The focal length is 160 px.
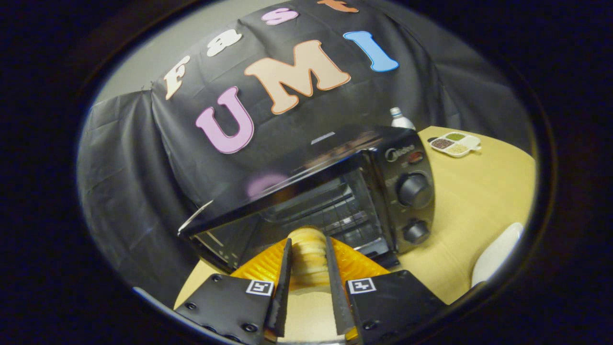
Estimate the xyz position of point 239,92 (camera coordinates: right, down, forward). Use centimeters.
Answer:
(-29.7, -41.5, 51.6)

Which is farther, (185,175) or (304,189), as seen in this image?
(185,175)

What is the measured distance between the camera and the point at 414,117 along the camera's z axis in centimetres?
55.4

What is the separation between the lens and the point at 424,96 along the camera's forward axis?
50.0 centimetres

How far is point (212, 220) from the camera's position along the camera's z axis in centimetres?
14.1

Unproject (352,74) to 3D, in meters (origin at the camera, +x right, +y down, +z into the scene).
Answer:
(0.172, -0.483, 0.485)

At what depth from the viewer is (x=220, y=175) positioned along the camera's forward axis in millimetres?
685

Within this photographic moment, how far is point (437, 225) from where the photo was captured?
199 millimetres

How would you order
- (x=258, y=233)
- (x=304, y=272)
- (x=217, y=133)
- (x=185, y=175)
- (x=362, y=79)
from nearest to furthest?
(x=304, y=272) < (x=258, y=233) < (x=362, y=79) < (x=217, y=133) < (x=185, y=175)

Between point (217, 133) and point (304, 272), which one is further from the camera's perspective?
point (217, 133)

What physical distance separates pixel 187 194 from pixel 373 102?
1.12 m

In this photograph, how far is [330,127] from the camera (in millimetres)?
584

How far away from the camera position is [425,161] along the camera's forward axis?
11.2cm

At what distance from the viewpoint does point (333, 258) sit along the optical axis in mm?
97

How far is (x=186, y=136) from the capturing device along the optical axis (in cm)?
60.4

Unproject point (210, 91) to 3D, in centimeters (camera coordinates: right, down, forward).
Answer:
(-46.8, -47.3, 51.2)

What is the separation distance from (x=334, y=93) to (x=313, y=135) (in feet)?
0.70

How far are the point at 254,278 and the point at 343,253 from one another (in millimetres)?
69

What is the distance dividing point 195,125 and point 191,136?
66mm

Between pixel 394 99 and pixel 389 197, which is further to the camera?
pixel 394 99

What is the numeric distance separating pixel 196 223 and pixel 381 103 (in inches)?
28.55

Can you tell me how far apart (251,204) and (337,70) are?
0.65 metres

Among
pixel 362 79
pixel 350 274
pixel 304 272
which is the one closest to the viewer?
pixel 350 274
